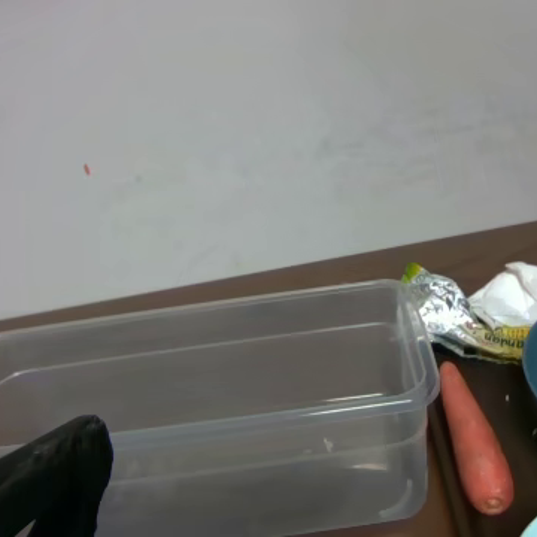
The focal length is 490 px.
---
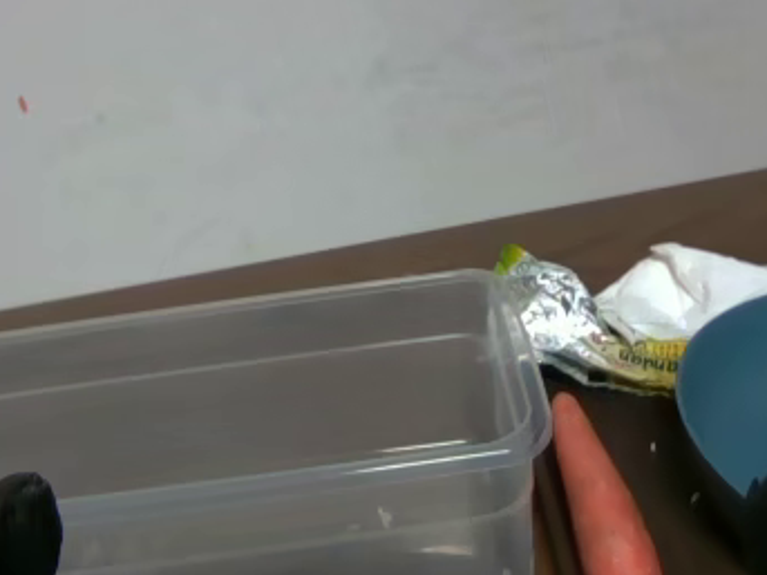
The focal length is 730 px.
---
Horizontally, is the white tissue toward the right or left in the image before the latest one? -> right
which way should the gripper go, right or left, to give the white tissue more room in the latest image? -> left
